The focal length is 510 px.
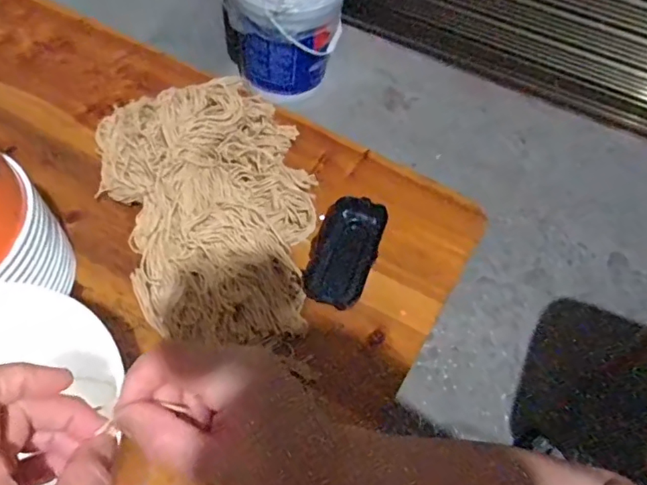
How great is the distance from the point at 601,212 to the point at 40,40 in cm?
126.4

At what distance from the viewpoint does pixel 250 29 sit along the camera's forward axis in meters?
1.368

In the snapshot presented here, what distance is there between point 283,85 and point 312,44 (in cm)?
15.9

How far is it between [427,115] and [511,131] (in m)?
0.255

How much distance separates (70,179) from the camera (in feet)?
1.661

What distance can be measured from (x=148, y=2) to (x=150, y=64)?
860mm

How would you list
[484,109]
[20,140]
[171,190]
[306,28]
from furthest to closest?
[484,109] → [306,28] → [20,140] → [171,190]

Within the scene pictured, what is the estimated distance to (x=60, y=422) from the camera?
0.242 meters

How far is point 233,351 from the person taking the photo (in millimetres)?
401

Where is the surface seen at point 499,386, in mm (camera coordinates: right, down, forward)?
(381, 312, 1105)

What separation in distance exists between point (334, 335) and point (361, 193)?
157 mm

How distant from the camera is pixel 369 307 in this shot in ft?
1.478

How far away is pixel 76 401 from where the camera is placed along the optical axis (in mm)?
247

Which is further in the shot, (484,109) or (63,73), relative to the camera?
(484,109)

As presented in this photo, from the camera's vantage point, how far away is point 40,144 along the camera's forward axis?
0.530 meters

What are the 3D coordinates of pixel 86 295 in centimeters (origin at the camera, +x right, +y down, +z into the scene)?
(-20.7, 4.6, 44.6)

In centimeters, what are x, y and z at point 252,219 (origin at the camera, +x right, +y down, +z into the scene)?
(-6.3, -2.0, 45.3)

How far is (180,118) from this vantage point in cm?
49.1

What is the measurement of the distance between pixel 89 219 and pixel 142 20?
104.1 cm

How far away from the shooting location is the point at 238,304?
420 millimetres

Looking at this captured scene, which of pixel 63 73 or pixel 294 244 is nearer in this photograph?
pixel 294 244

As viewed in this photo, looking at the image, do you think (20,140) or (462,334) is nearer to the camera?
(20,140)

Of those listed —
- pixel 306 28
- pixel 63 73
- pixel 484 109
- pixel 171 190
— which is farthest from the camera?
pixel 484 109
